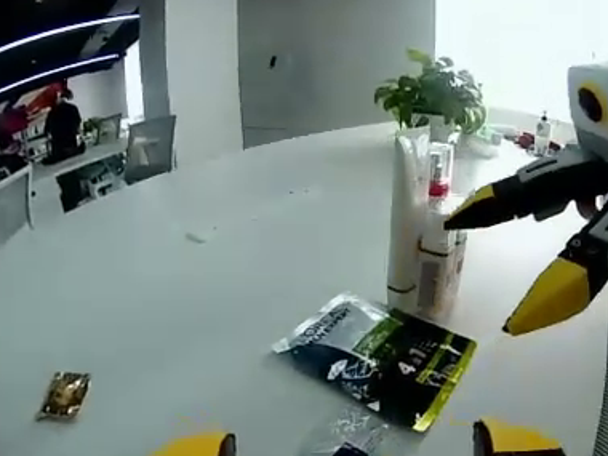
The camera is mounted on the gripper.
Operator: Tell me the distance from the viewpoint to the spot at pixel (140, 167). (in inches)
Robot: 81.1 inches.
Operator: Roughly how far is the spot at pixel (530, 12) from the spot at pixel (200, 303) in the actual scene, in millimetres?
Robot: 2655 millimetres.
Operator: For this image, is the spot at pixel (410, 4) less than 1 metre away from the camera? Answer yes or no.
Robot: No.
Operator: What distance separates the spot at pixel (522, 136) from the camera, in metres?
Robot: 1.267 metres.
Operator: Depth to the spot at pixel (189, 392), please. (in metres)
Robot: 0.258 metres.
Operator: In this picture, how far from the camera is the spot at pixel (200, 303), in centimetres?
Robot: 38.0 centimetres.
